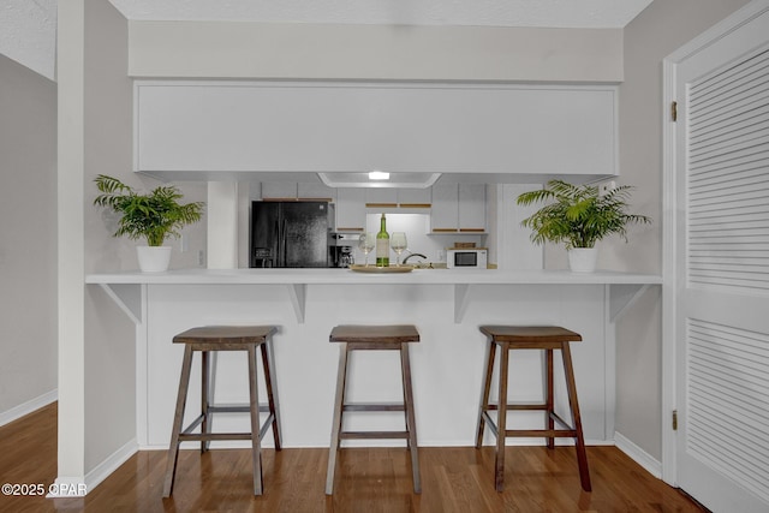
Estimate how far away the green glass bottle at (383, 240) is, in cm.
253.5
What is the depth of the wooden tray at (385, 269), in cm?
231.6
